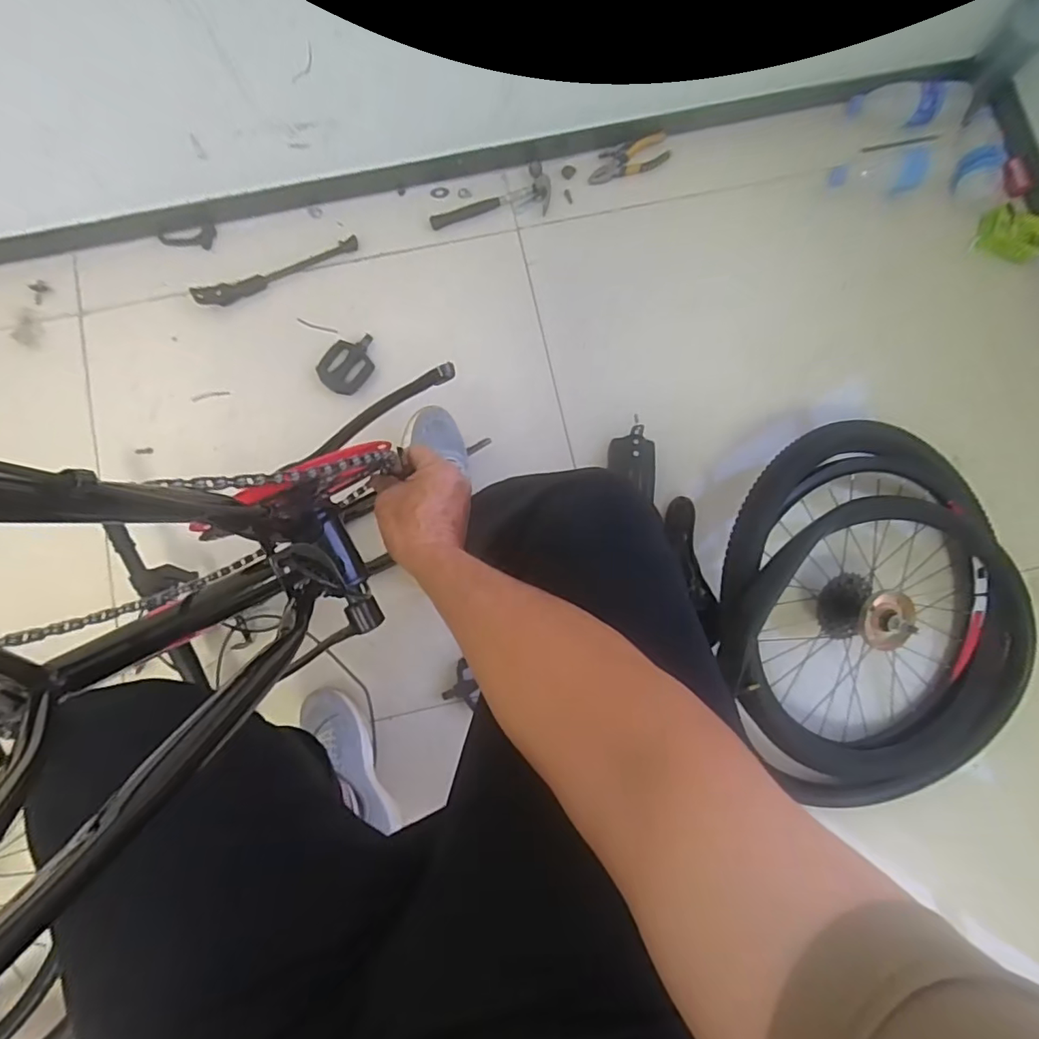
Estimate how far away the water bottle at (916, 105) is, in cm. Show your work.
Opposite edges: (845, 104), (969, 103)
Real size parallel to the image plane ≈ 21.5 cm
Apparent size = √((969 - 845)² + (104 - 103)²) = 124 px
Focal length ≈ 550 px
Depth = focal length · real size / apparent size = 550 · 21.5 / 124 = 95.4 cm
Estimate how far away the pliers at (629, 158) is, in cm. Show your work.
Opposite edges: (587, 181), (670, 150)
Real size parallel to the image plane ≈ 16.1 cm
Apparent size = √((670 - 587)² + (181 - 150)²) = 89 px
Depth = focal length · real size / apparent size = 550 · 16.1 / 89 = 99.5 cm
